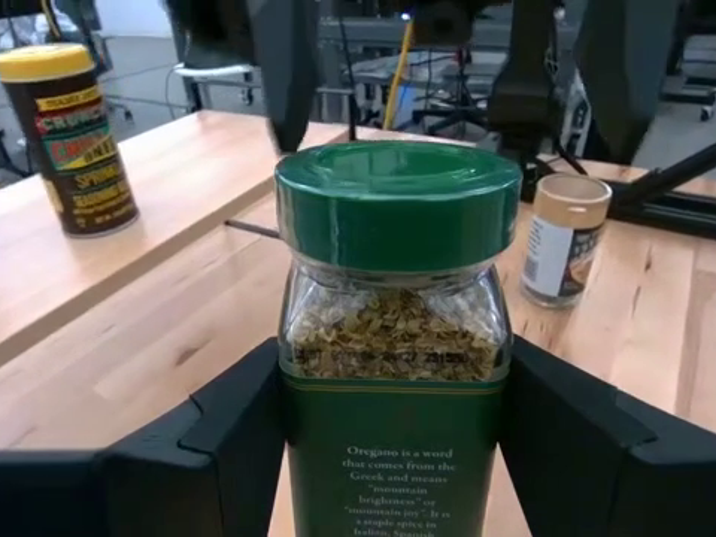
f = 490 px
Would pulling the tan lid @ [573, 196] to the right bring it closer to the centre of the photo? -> no
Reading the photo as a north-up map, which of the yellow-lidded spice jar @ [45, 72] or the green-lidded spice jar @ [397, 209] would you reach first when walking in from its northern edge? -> the yellow-lidded spice jar
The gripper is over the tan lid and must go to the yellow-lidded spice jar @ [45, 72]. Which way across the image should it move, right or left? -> left
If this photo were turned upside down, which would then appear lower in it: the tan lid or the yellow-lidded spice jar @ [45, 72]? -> the yellow-lidded spice jar
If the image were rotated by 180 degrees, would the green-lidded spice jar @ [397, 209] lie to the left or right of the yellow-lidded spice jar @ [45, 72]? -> left
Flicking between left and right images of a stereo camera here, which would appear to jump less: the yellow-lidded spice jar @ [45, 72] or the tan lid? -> the tan lid
